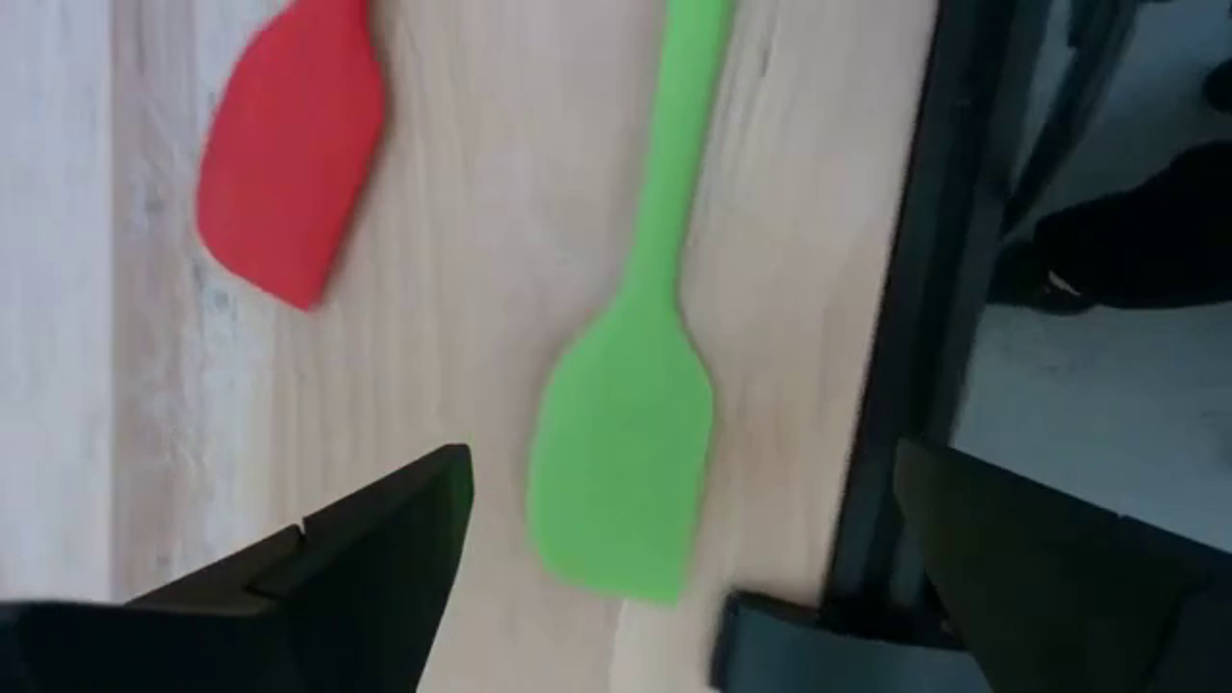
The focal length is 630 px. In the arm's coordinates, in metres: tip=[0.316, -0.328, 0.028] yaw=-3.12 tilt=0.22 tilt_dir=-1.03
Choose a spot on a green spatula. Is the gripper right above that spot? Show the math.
Green spatula: pixel (620, 443)
Where the gripper would land: (681, 433)
Gap right in the picture: about -0.013 m
Gap up in the picture: about -0.003 m
Picture right, in the arm's axes = (cos(yaw), sin(yaw)) = (cos(-3.12), sin(-3.12)) = (-1.000, -0.022)
Picture up, in the arm's axes = (-sin(yaw), cos(yaw)) = (0.022, -1.000)
Move = gap right * picture right + gap up * picture up = -0.013 * (-1.000, -0.022) + (-0.003) * (0.022, -1.000) = (0.013, 0.003) m
New position = tip + move = (0.316, -0.328) + (0.013, 0.003) = (0.329, -0.325) m
Distance to move = sqrt(0.013^2 + 0.003^2) = 0.013 m
Lined up (within 0.02 m)? 0.013 < 0.02, so yes
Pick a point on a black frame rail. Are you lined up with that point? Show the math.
Black frame rail: pixel (924, 289)
Where the gripper would land: (681, 433)
Gap right in the picture: about 0.045 m
Gap up in the picture: about 0.030 m
Picture right, in the arm's axes = (cos(yaw), sin(yaw)) = (cos(-3.12), sin(-3.12)) = (-1.000, -0.022)
Picture up, in the arm's axes = (-sin(yaw), cos(yaw)) = (0.022, -1.000)
Move = gap right * picture right + gap up * picture up = 0.045 * (-1.000, -0.022) + 0.030 * (0.022, -1.000) = (-0.044, -0.031) m
New position = tip + move = (0.316, -0.328) + (-0.044, -0.031) = (0.272, -0.359) m
Distance to move = sqrt((-0.044)^2 + (-0.031)^2) = 0.054 m
Lined up (within 0.02 m)? 0.054 >= 0.02, so no
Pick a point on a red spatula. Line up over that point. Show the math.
Red spatula: pixel (289, 156)
Where the gripper would land: (681, 433)
Gap right in the picture: about -0.086 m
Gap up in the picture: about 0.058 m
Picture right, in the arm's axes = (cos(yaw), sin(yaw)) = (cos(-3.12), sin(-3.12)) = (-1.000, -0.022)
Picture up, in the arm's axes = (-sin(yaw), cos(yaw)) = (0.022, -1.000)
Move = gap right * picture right + gap up * picture up = -0.086 * (-1.000, -0.022) + 0.058 * (0.022, -1.000) = (0.087, -0.056) m
New position = tip + move = (0.316, -0.328) + (0.087, -0.056) = (0.403, -0.384) m
Distance to move = sqrt(0.087^2 + (-0.056)^2) = 0.103 m
Lined up before the move (within 0.02 m)? 0.103 >= 0.02, so no
